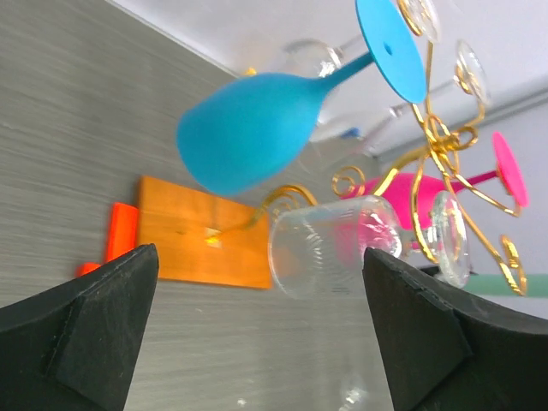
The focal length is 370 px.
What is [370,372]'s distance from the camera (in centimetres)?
69.8

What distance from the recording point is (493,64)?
0.711 meters

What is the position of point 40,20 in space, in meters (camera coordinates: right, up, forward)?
(-0.268, 0.213, 0.414)

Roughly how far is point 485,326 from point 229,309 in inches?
17.99

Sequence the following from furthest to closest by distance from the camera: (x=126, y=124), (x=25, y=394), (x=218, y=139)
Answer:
(x=126, y=124) → (x=218, y=139) → (x=25, y=394)

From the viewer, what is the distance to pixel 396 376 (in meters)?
0.112

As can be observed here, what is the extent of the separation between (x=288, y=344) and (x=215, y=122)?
410mm

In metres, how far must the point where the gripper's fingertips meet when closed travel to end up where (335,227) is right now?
0.098

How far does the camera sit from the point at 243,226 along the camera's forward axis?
0.516 metres

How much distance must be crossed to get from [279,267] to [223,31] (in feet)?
1.527

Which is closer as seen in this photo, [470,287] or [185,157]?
[185,157]

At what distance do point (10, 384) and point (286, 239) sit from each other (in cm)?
20.3

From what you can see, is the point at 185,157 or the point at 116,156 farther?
the point at 116,156

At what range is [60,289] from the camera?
3.69 inches

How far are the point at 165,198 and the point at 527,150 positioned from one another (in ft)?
2.534

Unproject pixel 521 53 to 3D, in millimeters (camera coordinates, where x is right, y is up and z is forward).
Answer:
(454, 280, 686)

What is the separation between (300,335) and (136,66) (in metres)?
0.465

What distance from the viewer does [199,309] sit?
0.463 metres

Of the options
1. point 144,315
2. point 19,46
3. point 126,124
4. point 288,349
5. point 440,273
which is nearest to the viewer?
point 144,315

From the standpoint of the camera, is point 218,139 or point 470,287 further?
point 470,287

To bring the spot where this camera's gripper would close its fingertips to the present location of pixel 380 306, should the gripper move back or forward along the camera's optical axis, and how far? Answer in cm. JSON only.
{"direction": "back", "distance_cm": 2.4}

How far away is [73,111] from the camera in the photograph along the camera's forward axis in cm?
41.3

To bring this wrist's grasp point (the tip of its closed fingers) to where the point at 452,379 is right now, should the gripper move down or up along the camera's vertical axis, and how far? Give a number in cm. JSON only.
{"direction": "down", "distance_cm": 1.8}

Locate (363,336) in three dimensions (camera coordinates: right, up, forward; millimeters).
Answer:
(172, -254, 717)

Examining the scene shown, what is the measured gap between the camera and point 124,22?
50.3 cm

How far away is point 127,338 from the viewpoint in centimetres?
11.4

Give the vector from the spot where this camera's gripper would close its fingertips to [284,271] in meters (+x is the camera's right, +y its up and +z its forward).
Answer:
(0.014, -0.028, 0.112)
